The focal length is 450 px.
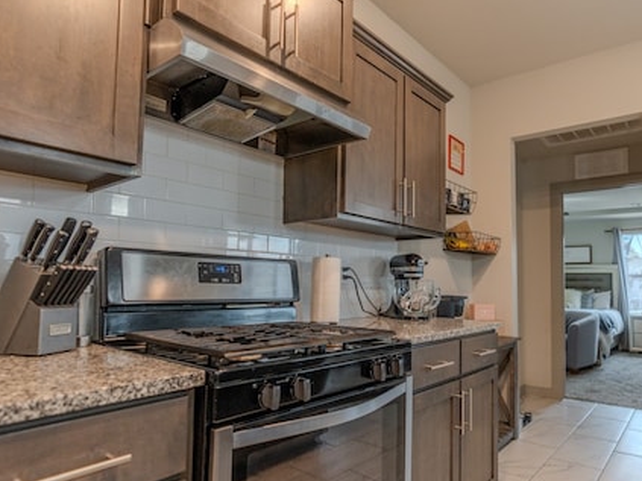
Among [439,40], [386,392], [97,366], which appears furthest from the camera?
[439,40]

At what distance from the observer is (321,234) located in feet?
7.16

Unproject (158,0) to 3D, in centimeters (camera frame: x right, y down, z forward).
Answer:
(-44, -65, 128)

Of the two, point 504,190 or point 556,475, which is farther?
point 504,190

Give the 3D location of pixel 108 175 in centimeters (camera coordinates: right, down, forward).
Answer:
(-59, -18, 130)

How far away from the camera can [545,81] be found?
3.20 meters

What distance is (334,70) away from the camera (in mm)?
1720

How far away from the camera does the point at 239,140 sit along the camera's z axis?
180cm

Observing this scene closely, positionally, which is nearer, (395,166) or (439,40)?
(395,166)

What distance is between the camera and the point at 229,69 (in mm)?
1262

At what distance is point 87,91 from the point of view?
3.76 feet

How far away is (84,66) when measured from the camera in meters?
1.14

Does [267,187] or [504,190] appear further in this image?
[504,190]

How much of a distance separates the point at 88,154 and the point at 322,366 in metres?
0.79

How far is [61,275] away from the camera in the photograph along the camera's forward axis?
44.2 inches

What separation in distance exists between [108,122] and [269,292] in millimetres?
863

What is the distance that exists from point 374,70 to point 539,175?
10.1ft

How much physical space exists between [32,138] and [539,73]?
3297 millimetres

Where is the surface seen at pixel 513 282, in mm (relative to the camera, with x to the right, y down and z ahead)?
(1437, 317, 3207)

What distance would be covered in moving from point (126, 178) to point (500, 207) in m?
2.76

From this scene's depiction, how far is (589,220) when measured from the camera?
25.8 ft

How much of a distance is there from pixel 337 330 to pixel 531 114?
2600 mm

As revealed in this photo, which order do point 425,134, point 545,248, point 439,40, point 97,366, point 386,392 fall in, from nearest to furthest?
point 97,366
point 386,392
point 425,134
point 439,40
point 545,248
